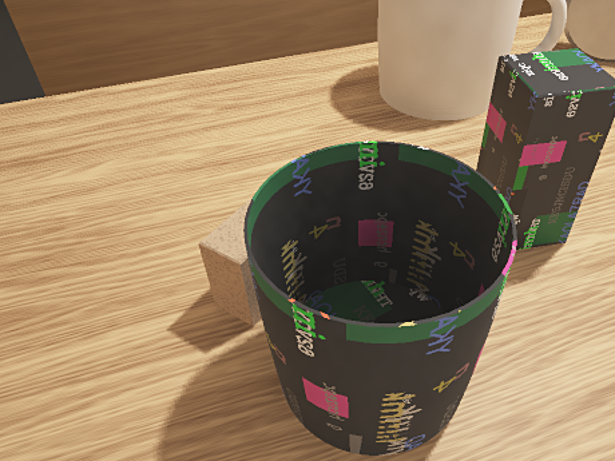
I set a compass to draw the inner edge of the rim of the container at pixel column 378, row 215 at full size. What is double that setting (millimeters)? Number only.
85
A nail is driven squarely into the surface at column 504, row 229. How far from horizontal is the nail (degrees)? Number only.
1
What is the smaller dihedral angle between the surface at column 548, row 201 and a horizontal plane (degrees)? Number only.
90
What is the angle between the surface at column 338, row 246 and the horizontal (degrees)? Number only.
87
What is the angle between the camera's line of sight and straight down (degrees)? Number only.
46
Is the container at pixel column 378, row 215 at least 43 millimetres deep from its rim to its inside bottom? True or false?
true
